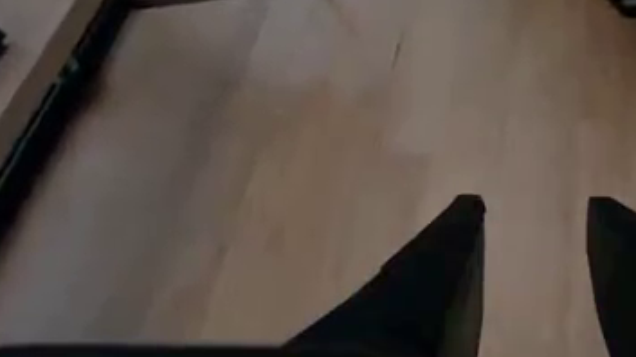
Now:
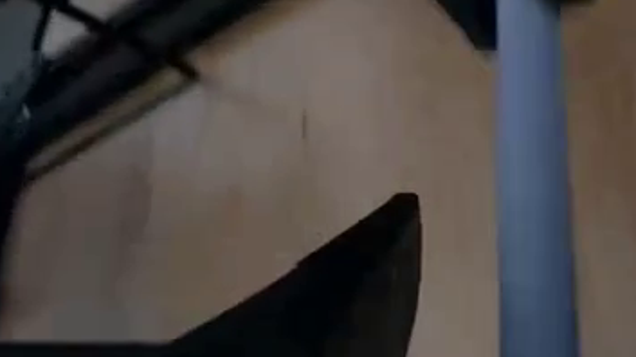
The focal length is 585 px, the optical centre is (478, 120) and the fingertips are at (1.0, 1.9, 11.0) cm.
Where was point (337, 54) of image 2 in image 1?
[442, 9]
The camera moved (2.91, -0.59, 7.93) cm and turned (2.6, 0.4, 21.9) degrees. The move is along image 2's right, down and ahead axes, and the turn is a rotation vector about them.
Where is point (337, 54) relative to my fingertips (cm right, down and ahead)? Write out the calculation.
In image 1: (442, 9)
Lens distortion: small
Corrected for the turn = (442, 9) rotated by (-2.6, -0.4, -21.9) degrees = (405, 58)
Disparity in x = 405 - 337 = 68 px
Pixels from centre = 405 - 478 = -73 px
Depth = (focal length * move right - pixels from centre * move ahead) / disparity = (585 * 2.91 - (-73) * 7.93) / 68 = (1702.35 - (-578.89)) / 68 = 2281.24 / 68 = 33.5 cm
Right of the camera = (x - centre x) * depth / focal length = (337 - 478) * 33.5 / 585 = -8.1 cm
Down from the camera = (y - centre y) * depth / focal length = (54 - 120) * 33.5 / 585 = -3.8 cm
Offset = (right, down, depth) - fingertips = (-8.1, -3.8, 33.5) - (1.0, 1.9, 11.0) = (-9.1, -5.7, 22.5) cm
Is that point where the fingertips would close? no
